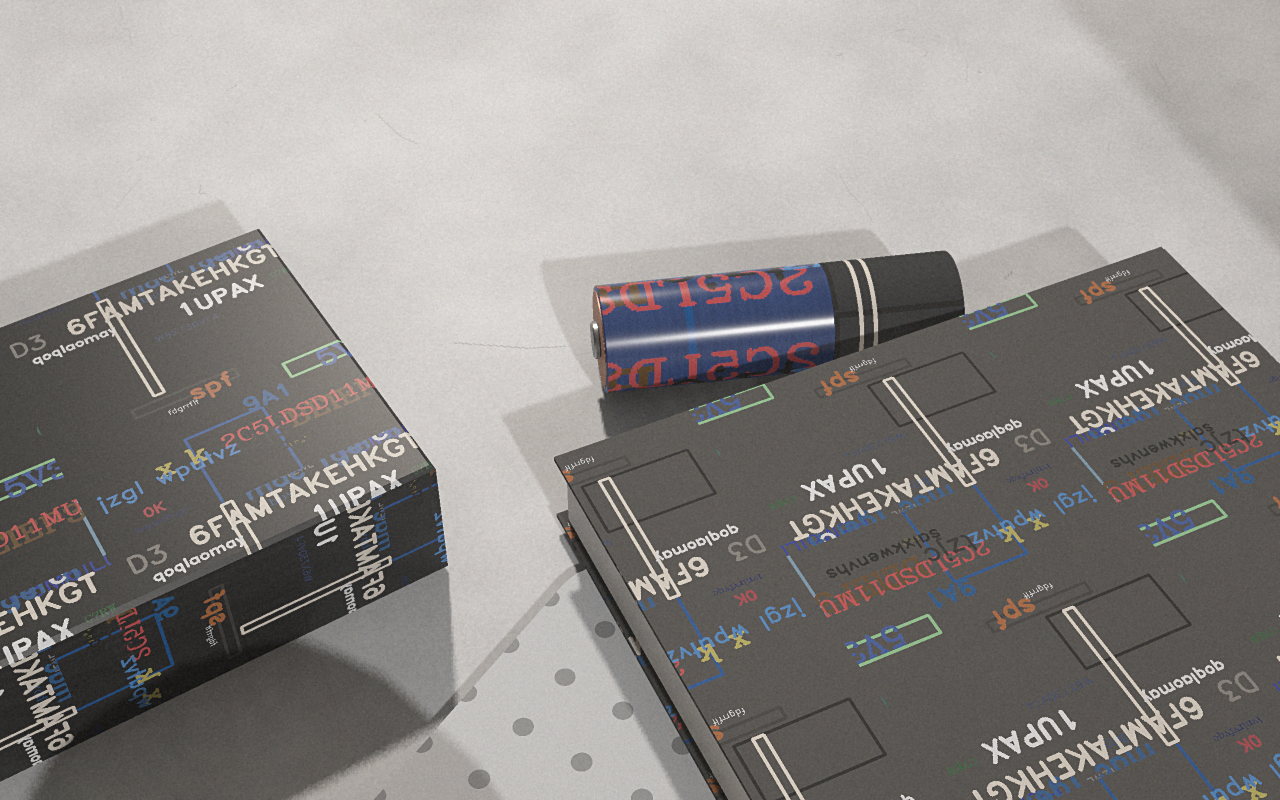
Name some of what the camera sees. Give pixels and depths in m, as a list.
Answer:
- battery [765, 318]: 0.328 m

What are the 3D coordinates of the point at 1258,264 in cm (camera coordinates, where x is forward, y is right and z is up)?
(36.6, 13.1, 2.9)

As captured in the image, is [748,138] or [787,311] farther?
[748,138]

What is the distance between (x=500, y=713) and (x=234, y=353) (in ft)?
0.263

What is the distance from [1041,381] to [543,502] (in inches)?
3.70

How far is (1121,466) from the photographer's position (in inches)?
11.92

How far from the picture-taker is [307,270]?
36.4cm

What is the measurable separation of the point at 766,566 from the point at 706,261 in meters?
0.098

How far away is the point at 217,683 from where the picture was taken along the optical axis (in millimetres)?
294

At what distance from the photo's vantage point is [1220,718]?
26.8cm

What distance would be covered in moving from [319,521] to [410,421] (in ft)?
0.180

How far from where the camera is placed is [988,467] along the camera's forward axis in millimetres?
302

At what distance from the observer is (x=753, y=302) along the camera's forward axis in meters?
0.329

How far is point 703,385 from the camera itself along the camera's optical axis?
0.342 m

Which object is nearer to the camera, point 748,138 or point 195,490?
point 195,490

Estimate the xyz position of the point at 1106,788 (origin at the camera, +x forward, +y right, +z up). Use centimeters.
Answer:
(25.9, 7.0, -5.8)

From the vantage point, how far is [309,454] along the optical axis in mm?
292

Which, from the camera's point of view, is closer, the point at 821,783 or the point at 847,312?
the point at 821,783
